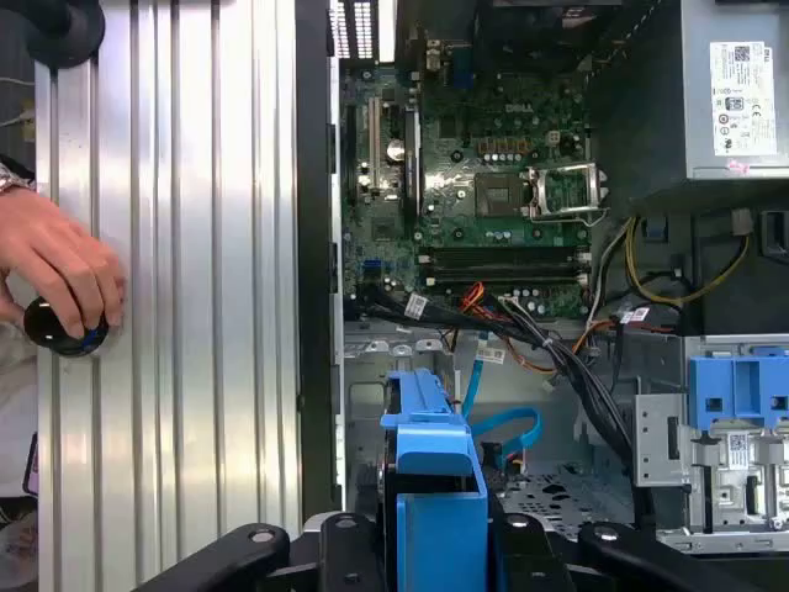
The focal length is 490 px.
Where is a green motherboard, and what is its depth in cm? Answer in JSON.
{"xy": [493, 185], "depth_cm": 46.6}
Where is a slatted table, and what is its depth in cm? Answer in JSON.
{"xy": [186, 310], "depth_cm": 47.8}
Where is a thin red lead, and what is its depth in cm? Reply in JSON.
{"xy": [471, 297], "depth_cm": 40.0}
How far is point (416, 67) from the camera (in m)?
0.465
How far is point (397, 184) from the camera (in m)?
0.463
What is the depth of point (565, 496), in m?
0.414
